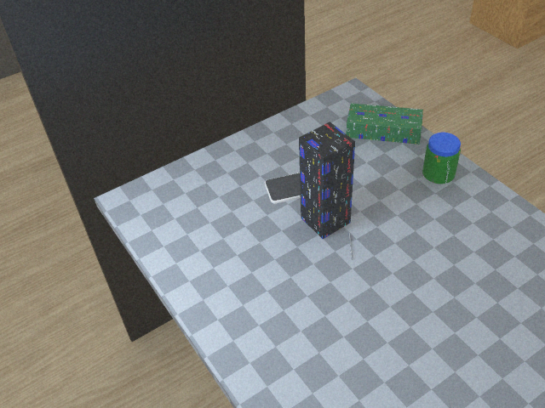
Of point [433, 126] and point [134, 203], the camera is closer to point [134, 203].
The distance from the camera to point [77, 76] comes out to 5 ft.
Measured from the camera, the box at [384, 123] is 5 ft away.
The jar at [441, 158] lies at roughly 4 ft from the camera.
Looking at point [319, 173] and point [51, 71], what sits nearer the lens is point [319, 173].
The distance between the lens and point [278, 188] is 4 ft.
Seen from the camera, point [399, 121] lies at a depth of 5 ft.
